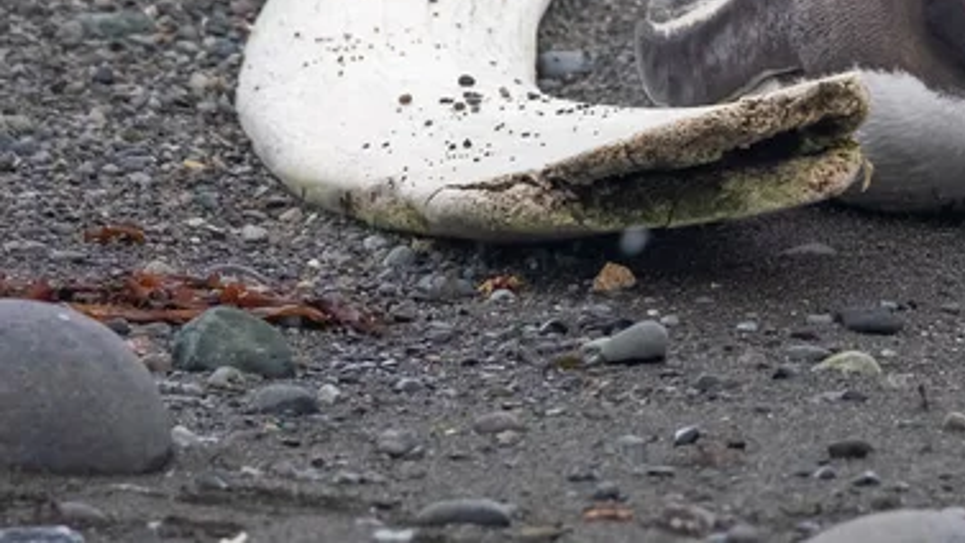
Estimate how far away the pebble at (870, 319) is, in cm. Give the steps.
Endpoints: (837, 320), (903, 320)
True size ≈ 11.7 cm
Apparent size = 903 - 837 = 66 px
Focal length ≈ 5520 px
Distance from the camera = focal length * true size / apparent size = 5520 * 11.7 / 66 = 978.5 cm
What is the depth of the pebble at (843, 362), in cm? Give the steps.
Endpoints: (814, 365), (883, 370)
True size ≈ 11.3 cm
Apparent size = sqrt((883 - 814)^2 + (370 - 365)^2) = 69 px
Distance from the camera = focal length * true size / apparent size = 5520 * 11.3 / 69 = 904.0 cm
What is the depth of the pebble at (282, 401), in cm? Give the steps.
Endpoints: (244, 403), (320, 402)
True size ≈ 12.0 cm
Apparent size = sqrt((320 - 244)^2 + (403 - 402)^2) = 76 px
Distance from the camera = focal length * true size / apparent size = 5520 * 12.0 / 76 = 871.6 cm
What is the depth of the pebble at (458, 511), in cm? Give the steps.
Endpoints: (418, 512), (514, 514)
True size ≈ 13.0 cm
Apparent size = sqrt((514 - 418)^2 + (514 - 512)^2) = 96 px
Distance from the camera = focal length * true size / apparent size = 5520 * 13.0 / 96 = 747.5 cm
